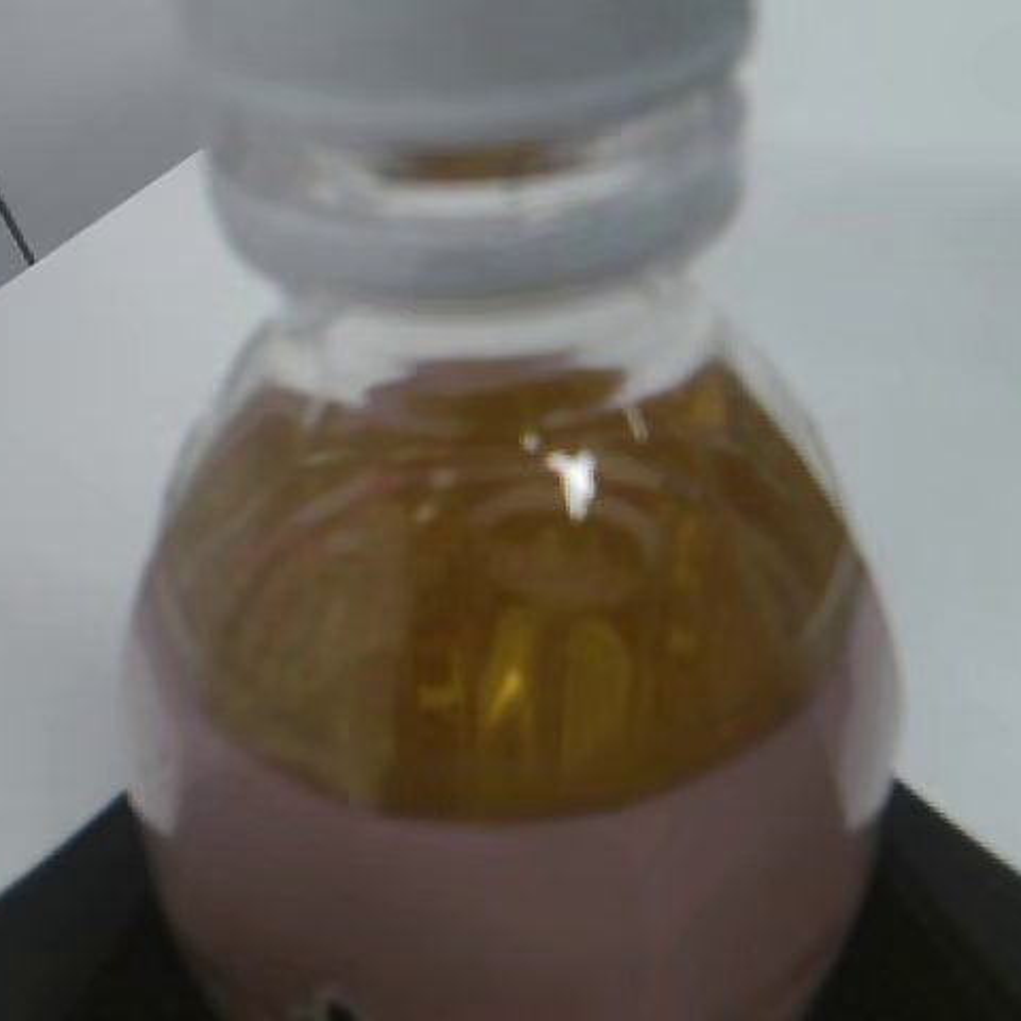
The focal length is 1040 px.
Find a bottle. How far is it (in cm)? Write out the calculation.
Position in the image: (592, 488)
Endpoints: (166, 510), (841, 510)
Span in the image = 841 - 166 = 675 px
Physical span ~ 21.7 cm
Distance = focal length * physical span / span in the image = 1040 * 21.7 / 675 = 33.4 cm
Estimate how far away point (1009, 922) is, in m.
0.077
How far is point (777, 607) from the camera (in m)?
0.295
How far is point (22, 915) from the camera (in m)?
0.078
